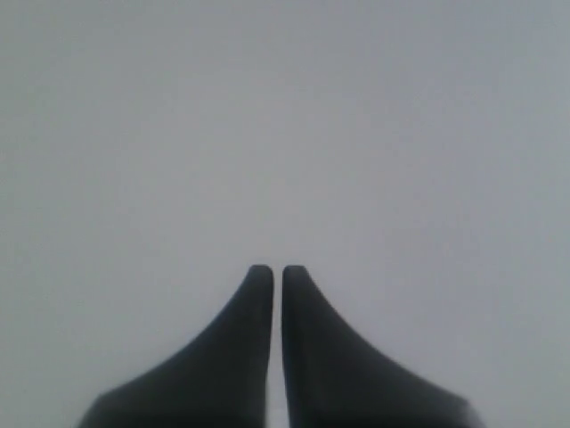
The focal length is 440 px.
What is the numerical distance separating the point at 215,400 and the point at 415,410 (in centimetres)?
2.4

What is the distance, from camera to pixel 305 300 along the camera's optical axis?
3.81 inches

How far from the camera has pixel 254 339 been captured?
77 millimetres

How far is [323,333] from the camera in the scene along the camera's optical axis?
0.265 feet

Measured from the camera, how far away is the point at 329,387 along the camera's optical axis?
0.060 metres

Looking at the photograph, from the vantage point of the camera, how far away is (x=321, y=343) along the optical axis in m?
0.076

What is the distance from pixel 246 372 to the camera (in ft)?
0.211

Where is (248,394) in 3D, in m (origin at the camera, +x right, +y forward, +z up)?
(-0.004, 0.057, -0.026)

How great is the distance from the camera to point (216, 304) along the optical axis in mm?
315

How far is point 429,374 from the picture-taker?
0.313 meters

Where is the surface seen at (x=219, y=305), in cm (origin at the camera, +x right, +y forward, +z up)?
(-4.6, 31.5, -8.0)

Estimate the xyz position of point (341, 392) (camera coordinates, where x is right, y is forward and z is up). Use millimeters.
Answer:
(8, 58, -26)

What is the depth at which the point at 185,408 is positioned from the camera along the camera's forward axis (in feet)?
0.170
